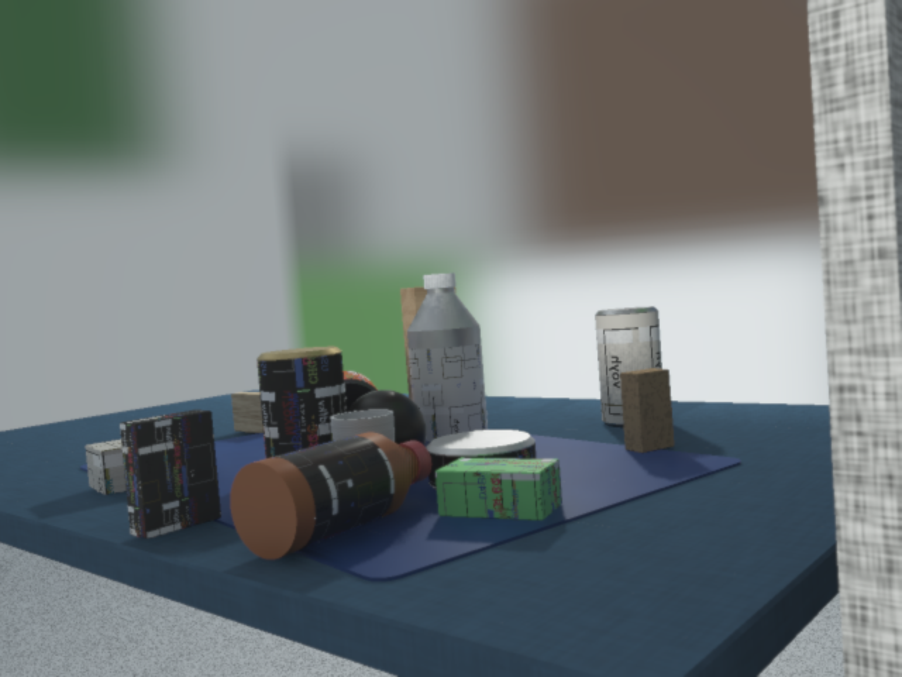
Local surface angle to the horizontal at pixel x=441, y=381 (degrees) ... 90°
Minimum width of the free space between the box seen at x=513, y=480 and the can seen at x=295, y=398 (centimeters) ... 16 centimetres
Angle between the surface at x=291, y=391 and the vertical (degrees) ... 0°
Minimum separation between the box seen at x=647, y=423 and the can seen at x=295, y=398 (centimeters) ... 24 centimetres
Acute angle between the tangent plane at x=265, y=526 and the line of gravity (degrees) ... 0°
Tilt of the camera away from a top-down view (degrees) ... 87°
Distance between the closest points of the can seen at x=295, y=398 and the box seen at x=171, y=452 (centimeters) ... 10 centimetres
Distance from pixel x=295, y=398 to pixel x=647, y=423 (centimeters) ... 30 centimetres
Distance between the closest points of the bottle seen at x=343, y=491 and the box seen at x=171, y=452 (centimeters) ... 8 centimetres
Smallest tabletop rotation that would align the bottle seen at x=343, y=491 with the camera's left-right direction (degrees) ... 54°
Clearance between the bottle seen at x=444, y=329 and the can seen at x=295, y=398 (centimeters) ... 7 centimetres
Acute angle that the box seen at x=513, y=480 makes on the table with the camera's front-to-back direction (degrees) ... 65°
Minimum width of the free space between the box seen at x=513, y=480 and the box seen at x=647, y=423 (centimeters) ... 17 centimetres
